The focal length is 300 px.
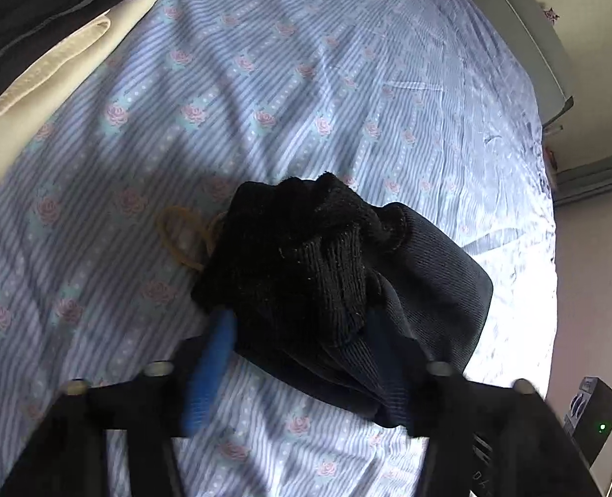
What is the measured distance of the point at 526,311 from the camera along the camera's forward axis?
54.1 cm

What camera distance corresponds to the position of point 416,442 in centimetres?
30.0

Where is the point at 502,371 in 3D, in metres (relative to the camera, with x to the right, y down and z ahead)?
(0.362, 0.230, 0.441)

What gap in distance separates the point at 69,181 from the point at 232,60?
7.06 inches

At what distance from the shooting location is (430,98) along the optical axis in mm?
415

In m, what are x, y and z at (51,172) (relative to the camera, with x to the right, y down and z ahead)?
(-0.176, -0.051, 0.150)

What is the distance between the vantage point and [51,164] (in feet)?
0.49

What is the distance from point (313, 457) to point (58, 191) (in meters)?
0.30

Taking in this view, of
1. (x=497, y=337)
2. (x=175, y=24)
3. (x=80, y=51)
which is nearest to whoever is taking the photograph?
(x=80, y=51)

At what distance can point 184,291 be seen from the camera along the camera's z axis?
0.19 m

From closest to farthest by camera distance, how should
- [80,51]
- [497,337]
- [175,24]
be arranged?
[80,51], [175,24], [497,337]

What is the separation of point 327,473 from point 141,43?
427mm

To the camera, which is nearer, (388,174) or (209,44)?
(209,44)

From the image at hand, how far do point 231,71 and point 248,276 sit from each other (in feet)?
0.62

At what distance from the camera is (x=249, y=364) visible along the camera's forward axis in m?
0.21

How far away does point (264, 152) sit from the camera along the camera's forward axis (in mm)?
242

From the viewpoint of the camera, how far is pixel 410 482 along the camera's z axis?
0.29 metres

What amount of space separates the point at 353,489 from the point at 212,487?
0.16 metres

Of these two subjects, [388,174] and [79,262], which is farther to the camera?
[388,174]

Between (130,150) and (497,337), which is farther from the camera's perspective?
(497,337)

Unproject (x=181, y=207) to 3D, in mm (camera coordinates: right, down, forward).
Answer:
(-87, -29, 199)

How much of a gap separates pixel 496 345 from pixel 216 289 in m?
0.48

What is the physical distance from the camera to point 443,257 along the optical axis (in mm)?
177
